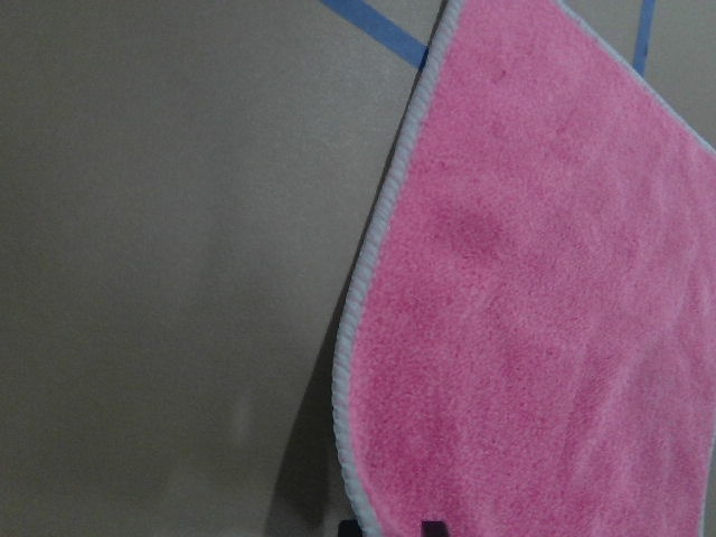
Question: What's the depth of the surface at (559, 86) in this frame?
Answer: 9.0 inches

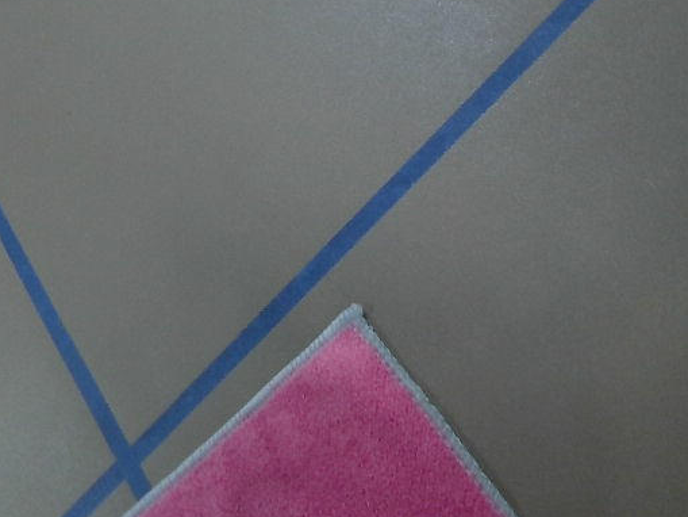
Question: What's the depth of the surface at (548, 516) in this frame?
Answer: 8.6 inches

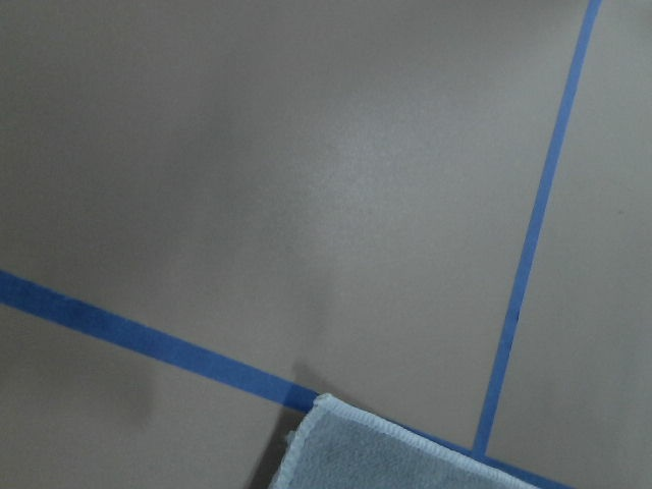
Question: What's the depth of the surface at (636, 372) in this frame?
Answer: 12.3 inches

